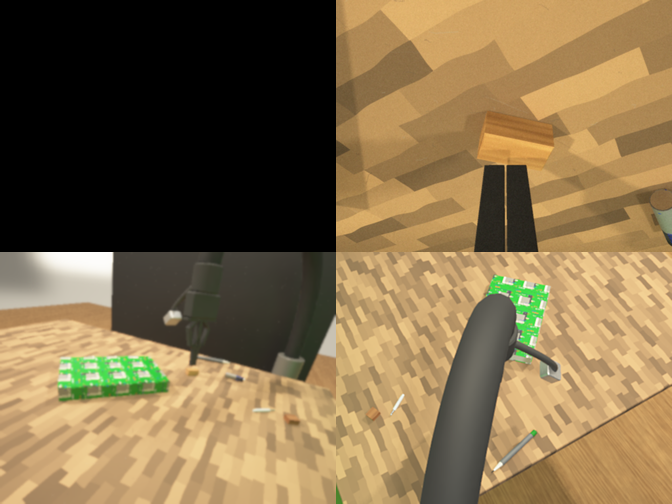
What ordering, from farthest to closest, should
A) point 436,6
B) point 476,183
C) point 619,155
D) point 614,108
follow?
1. point 476,183
2. point 619,155
3. point 614,108
4. point 436,6

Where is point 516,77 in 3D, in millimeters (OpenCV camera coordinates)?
(6, -21, 138)

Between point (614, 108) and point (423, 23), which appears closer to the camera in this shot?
point (423, 23)

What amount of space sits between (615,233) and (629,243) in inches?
0.79

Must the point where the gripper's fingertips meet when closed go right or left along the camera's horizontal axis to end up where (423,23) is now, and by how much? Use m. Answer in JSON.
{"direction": "left", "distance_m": 0.031}

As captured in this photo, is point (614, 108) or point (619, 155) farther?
point (619, 155)

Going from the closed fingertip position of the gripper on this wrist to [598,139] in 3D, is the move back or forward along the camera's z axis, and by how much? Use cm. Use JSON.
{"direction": "forward", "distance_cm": 2.2}

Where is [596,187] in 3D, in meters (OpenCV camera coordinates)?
(0.055, 0.036, 0.190)

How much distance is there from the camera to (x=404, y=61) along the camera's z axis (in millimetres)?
135

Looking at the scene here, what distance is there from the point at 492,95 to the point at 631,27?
0.063 metres

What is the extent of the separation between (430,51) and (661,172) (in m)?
0.138

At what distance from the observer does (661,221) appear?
0.190 m

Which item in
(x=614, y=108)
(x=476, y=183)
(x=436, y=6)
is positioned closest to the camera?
(x=436, y=6)

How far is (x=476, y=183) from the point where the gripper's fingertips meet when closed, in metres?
0.056

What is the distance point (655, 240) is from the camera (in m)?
0.230

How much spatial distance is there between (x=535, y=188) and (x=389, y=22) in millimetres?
122

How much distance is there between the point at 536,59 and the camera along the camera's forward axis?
13.2cm

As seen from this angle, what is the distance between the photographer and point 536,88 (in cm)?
14.2

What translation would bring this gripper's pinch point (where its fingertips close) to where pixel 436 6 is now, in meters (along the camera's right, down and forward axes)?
(-0.025, -0.064, -0.022)

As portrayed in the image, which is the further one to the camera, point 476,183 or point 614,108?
point 476,183

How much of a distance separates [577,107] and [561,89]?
0.013 m

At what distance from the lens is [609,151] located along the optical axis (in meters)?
0.168

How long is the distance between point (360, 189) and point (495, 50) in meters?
0.133

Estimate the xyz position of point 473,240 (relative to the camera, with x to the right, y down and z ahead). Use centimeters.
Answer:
(-2.3, 8.5, 24.1)

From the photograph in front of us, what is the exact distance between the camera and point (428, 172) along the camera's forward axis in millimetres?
187

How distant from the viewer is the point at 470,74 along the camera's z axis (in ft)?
0.453

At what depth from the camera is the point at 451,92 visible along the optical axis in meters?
0.145
